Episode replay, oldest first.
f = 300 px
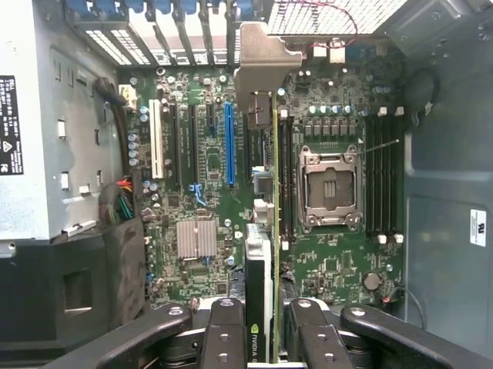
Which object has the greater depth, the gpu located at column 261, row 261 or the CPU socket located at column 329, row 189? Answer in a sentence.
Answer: Out of the gpu located at column 261, row 261 and the CPU socket located at column 329, row 189, the one further from the camera is the CPU socket.
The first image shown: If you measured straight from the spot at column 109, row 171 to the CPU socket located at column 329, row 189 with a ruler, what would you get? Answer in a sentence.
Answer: The Euclidean distance from the spot at column 109, row 171 to the CPU socket located at column 329, row 189 measures 0.242 m.
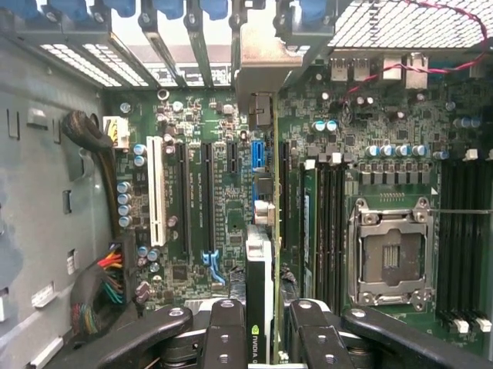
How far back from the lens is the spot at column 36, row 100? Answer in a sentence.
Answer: Seen from the camera, the spot at column 36, row 100 lies at a depth of 0.159 m.
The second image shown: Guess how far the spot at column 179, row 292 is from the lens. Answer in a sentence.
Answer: The distance from the camera to the spot at column 179, row 292 comes out to 0.256 m.
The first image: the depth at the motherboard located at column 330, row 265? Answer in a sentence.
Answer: The motherboard located at column 330, row 265 lies at roughly 0.365 m from the camera.
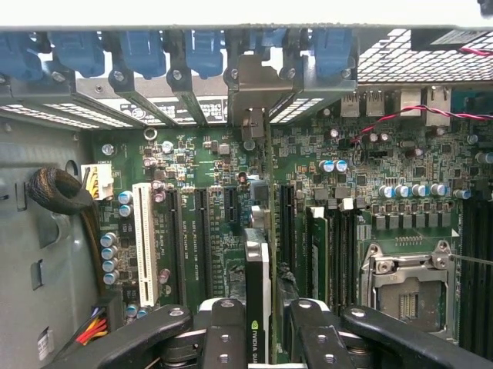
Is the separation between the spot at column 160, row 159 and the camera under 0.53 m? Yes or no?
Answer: Yes.
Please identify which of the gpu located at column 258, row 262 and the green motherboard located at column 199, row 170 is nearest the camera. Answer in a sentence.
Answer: In the depth comparison of the gpu located at column 258, row 262 and the green motherboard located at column 199, row 170, the closer one is the gpu.
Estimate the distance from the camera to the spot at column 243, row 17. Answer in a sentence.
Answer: Measured from the camera, the spot at column 243, row 17 is 0.068 m away.
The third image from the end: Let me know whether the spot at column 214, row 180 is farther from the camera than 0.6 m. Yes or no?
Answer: No.
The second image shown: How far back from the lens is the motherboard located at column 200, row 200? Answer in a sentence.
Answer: The photo places the motherboard located at column 200, row 200 at a depth of 0.251 m.
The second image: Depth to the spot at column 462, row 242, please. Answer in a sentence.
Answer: Looking through the camera, the spot at column 462, row 242 is about 0.264 m away.
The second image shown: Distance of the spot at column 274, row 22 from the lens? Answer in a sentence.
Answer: From where the picture was taken, the spot at column 274, row 22 is about 0.138 m away.
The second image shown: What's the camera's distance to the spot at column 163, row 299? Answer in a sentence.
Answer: From the lens, the spot at column 163, row 299 is about 0.256 m away.
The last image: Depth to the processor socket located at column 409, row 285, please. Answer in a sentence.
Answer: The distance from the camera to the processor socket located at column 409, row 285 is 0.233 m.
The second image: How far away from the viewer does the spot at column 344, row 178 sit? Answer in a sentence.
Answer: From the lens, the spot at column 344, row 178 is about 0.249 m away.
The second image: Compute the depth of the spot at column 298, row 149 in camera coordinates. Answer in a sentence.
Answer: The estimated depth of the spot at column 298, row 149 from the camera is 0.252 m.
